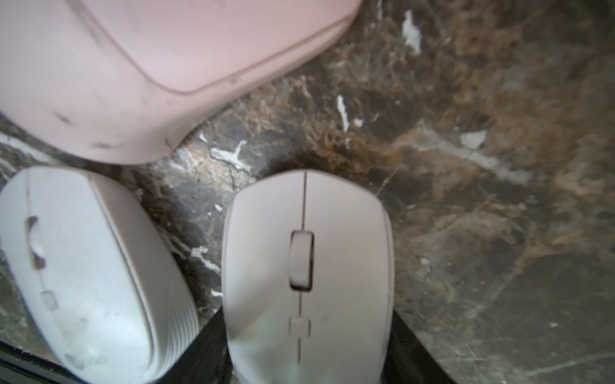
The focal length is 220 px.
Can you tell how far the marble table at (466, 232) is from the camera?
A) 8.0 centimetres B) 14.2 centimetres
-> A) 8.0 centimetres
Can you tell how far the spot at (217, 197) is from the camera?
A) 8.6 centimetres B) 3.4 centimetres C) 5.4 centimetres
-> A) 8.6 centimetres
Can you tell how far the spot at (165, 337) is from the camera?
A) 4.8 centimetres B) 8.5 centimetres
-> B) 8.5 centimetres
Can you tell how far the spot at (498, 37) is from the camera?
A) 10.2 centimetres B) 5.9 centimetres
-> B) 5.9 centimetres
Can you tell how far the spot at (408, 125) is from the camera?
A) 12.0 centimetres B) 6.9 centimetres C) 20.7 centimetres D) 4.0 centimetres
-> B) 6.9 centimetres
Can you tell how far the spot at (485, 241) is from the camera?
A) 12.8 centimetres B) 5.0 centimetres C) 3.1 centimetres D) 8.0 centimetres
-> D) 8.0 centimetres
